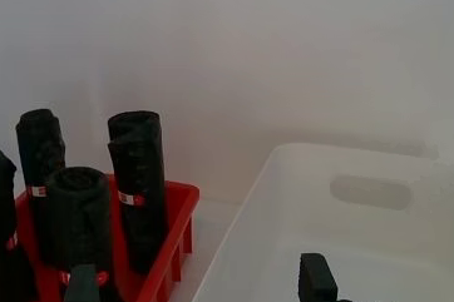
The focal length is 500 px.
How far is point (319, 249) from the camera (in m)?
0.518
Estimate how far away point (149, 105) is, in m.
0.611
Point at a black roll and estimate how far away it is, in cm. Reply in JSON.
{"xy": [134, 132], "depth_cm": 43.1}
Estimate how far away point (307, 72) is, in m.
0.541
